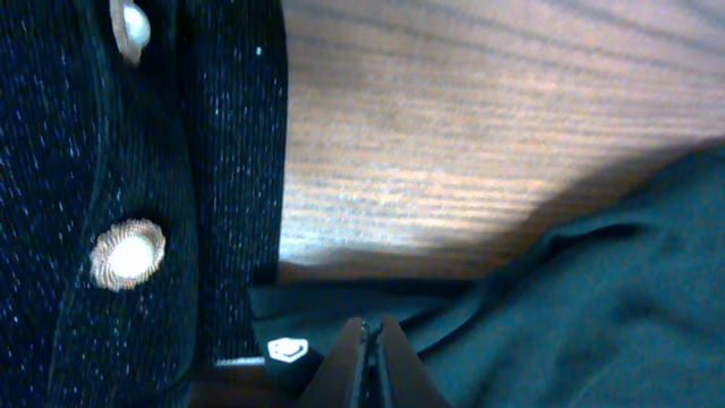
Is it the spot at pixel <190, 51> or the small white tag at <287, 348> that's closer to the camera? The spot at pixel <190, 51>, by the look of it.
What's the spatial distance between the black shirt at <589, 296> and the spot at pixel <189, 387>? I get 0.200 meters.
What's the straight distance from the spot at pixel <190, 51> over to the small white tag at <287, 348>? Roughly 0.140 meters.
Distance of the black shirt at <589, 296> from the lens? Its depth is about 0.195 meters.
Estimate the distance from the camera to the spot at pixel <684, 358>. About 0.215 meters.
